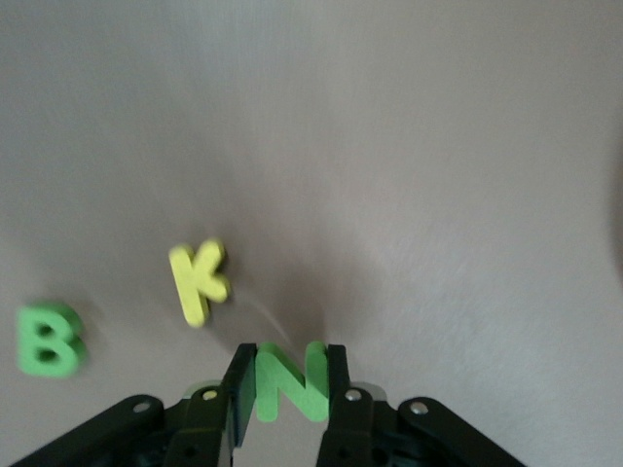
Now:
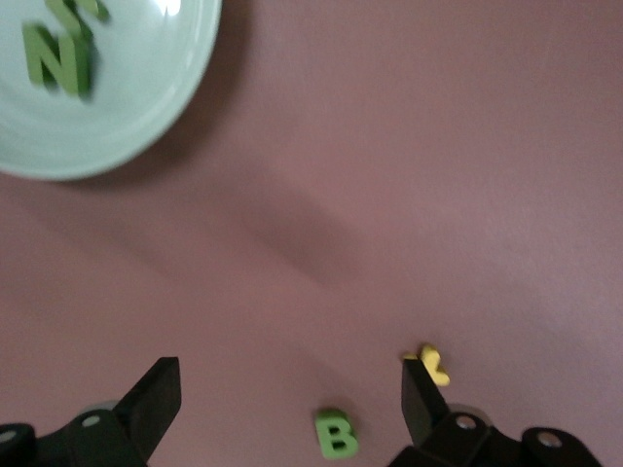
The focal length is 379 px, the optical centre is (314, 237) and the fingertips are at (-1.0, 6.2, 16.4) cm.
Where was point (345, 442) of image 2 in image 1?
[57, 353]
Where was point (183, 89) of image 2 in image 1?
out of view
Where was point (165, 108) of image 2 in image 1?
out of view
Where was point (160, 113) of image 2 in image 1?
out of view
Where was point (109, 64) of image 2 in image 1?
out of view
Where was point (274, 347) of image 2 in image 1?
out of view
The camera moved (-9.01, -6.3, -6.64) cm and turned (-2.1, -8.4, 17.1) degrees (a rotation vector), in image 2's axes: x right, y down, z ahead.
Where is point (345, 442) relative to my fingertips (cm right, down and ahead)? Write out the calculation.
Same point in image 1: (57, 353)
Lens distortion: small
Without the rotation = (57, 353) rotated by (2.1, 8.4, -17.1) degrees = (171, 386)
Disparity in x = 171 − 345 = -174 px
Pixels from centre = 171 − 314 = -143 px
Depth = (focal length × move right − pixels from centre × move ahead) ÷ disparity = (379 × (-9.01) − (-143) × (-6.64)) ÷ (-174) = (-3414.79 − 949.52) ÷ (-174) = -4364.31 ÷ (-174) = 25.1 cm
Right of the camera = (x − centre x) × depth ÷ focal length = (345 − 314) × 25.1 ÷ 379 = 2.1 cm
Down from the camera = (y − centre y) × depth ÷ focal length = (442 − 237) × 25.1 ÷ 379 = 13.6 cm
From the fingertips = (right, down, depth) − fingertips = (2.1, 13.6, 25.1) − (-1.0, 6.2, 16.4) = (3.1, 7.4, 8.7) cm
If I closed now, would that point be between the fingertips? no
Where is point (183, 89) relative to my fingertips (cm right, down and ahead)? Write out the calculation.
Same point in image 1: out of view, so can't triangulate
Depth ≈ 19.0 cm
Right of the camera = (x − centre x) × depth ÷ focal length = (183 − 314) × 19.0 ÷ 379 = -6.6 cm
Down from the camera = (y − centre y) × depth ÷ focal length = (89 − 237) × 19.0 ÷ 379 = -7.4 cm
From the fingertips = (right, down, depth) − fingertips = (-6.6, -7.4, 19.0) − (-1.0, 6.2, 16.4) = (-5.6, -13.6, 2.6) cm
If I closed now, would that point be between the fingertips? no
